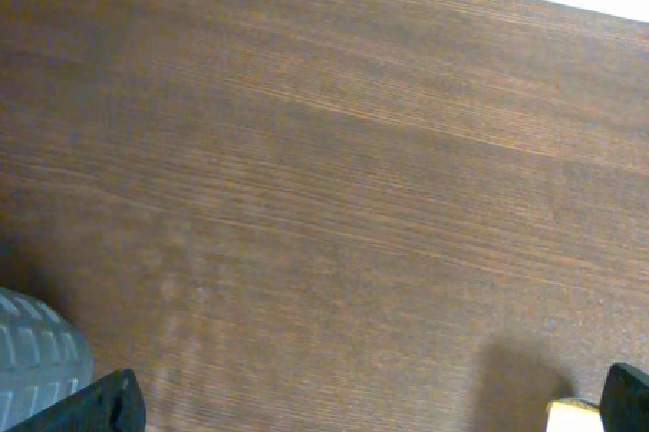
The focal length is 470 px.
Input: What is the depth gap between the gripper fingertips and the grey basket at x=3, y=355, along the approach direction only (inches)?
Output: Approximately 4.1 inches.
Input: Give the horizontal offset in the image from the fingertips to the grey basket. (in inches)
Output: Left by 7.1 inches.
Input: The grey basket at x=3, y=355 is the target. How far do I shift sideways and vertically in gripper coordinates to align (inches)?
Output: Left by 7.1 inches and down by 3.2 inches.
